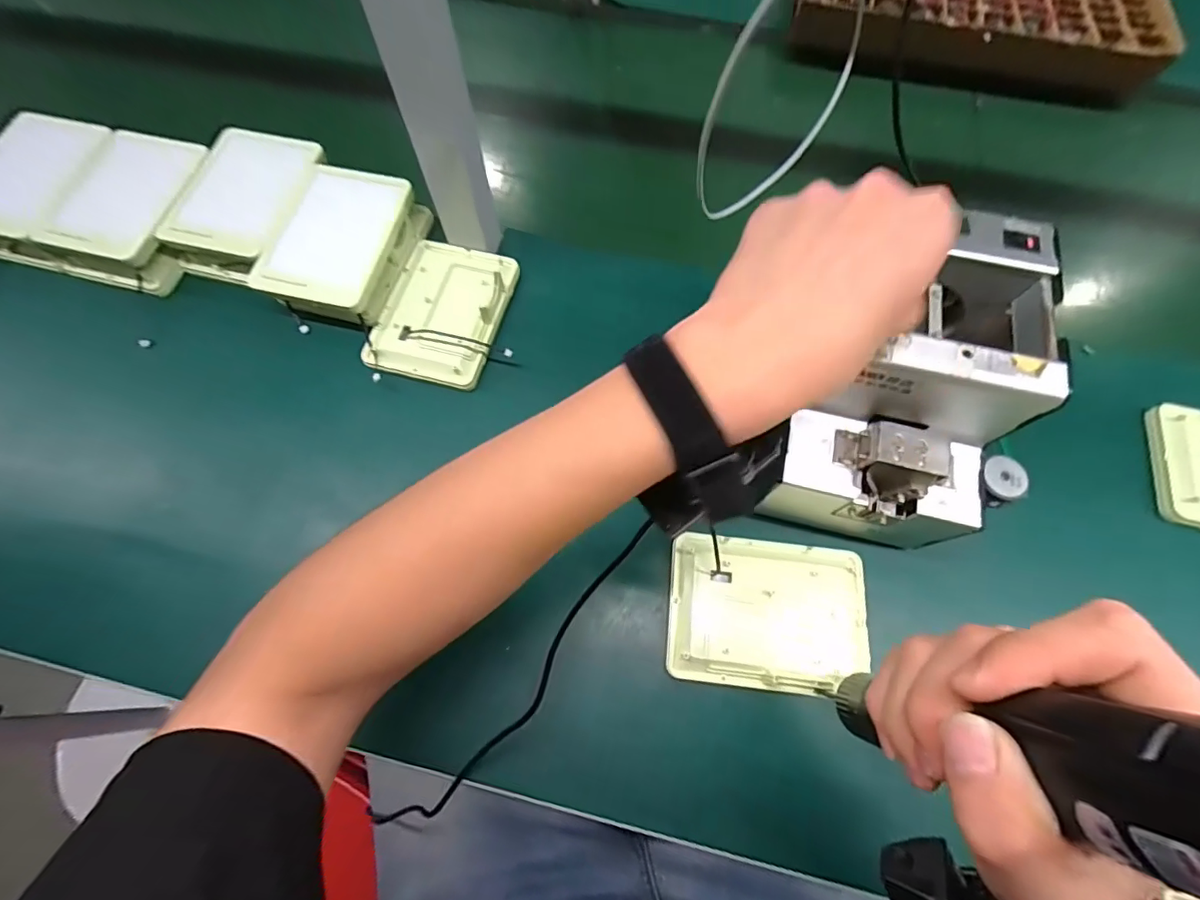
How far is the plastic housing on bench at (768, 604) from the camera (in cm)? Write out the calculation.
Edge pixels: (668, 614), (866, 614)
Physical span ≈ 13.7 cm
Span in pixels = 866 - 668 = 198 px
Focal length ≈ 500 px
Depth = focal length · physical span / span in pixels = 500 · 13.7 / 198 = 34.6 cm
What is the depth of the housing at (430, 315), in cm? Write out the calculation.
Edge pixels: (465, 248), (413, 379)
Physical span ≈ 12.4 cm
Span in pixels = √((465 - 413)² + (379 - 248)²) = 141 px
Depth = focal length · physical span / span in pixels = 500 · 12.4 / 141 = 44.0 cm
